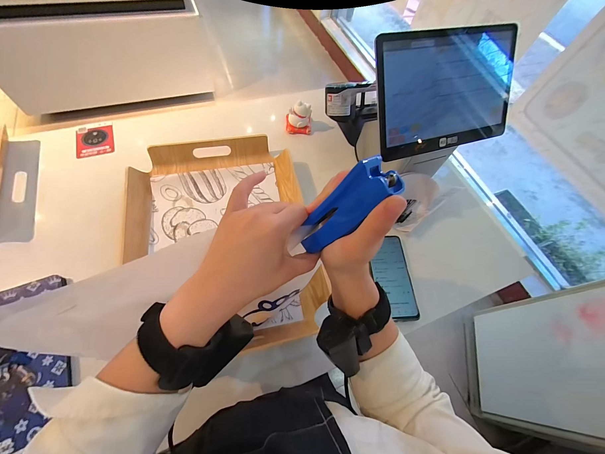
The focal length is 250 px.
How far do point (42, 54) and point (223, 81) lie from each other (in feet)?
3.421

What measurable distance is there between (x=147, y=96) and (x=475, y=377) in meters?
2.741

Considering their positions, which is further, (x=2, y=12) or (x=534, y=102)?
(x=2, y=12)

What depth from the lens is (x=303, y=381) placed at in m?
0.407

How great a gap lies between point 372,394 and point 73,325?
0.294 meters

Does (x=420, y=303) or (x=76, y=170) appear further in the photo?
(x=76, y=170)

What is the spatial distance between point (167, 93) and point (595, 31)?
2.365 metres

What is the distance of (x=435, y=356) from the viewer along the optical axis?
4.100 feet

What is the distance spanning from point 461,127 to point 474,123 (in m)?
0.024

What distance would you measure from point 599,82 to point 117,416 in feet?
5.254

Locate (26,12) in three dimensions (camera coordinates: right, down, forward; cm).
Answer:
(-146.3, -113.3, 134.5)

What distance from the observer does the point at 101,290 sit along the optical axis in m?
0.194

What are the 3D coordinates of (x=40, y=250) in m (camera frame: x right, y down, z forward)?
(-0.468, 0.041, 0.455)

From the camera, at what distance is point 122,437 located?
17.5 centimetres

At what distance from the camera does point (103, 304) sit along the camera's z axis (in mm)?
200

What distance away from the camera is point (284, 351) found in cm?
42.6

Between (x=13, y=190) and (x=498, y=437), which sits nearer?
(x=13, y=190)

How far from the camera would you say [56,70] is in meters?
1.601

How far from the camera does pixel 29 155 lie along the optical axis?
53.9 cm

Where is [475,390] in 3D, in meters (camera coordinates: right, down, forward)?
(0.796, 0.750, 1.170)

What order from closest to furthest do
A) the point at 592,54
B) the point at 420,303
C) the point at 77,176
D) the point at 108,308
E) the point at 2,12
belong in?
the point at 108,308 < the point at 420,303 < the point at 77,176 < the point at 592,54 < the point at 2,12

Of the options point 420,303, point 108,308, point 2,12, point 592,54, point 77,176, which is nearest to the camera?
point 108,308

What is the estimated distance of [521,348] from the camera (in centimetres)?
123.0
